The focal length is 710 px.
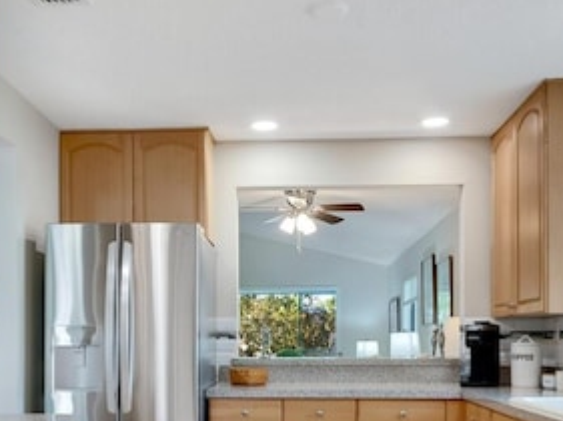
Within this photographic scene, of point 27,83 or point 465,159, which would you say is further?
point 465,159

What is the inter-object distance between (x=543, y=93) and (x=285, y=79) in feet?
3.92

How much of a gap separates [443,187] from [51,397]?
255 cm

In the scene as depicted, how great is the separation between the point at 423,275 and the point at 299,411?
4.61m

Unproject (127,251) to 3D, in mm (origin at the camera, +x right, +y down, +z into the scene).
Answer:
(-743, 204, 3413)

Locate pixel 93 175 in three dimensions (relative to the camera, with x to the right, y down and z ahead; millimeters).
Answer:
(-1050, -184, 4009)

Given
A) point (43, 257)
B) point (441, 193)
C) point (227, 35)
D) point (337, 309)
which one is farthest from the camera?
point (337, 309)

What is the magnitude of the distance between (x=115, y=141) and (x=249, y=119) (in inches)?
30.5

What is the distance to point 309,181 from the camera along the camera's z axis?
4.30 metres

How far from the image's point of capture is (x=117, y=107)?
12.1ft

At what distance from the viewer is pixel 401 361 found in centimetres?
410

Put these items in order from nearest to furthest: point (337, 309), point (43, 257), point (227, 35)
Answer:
point (227, 35)
point (43, 257)
point (337, 309)

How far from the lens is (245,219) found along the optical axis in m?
8.83

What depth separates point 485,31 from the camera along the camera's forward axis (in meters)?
2.84

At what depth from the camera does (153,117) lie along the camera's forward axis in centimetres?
384

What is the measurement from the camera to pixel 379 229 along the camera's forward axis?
815 cm

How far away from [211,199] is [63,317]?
113cm

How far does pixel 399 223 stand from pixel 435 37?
489 cm

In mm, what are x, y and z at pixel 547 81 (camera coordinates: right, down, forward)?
(1211, -571, 3359)

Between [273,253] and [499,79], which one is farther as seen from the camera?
[273,253]

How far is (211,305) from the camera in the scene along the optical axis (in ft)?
12.6

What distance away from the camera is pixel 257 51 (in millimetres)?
3010

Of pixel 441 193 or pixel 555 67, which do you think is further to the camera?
pixel 441 193
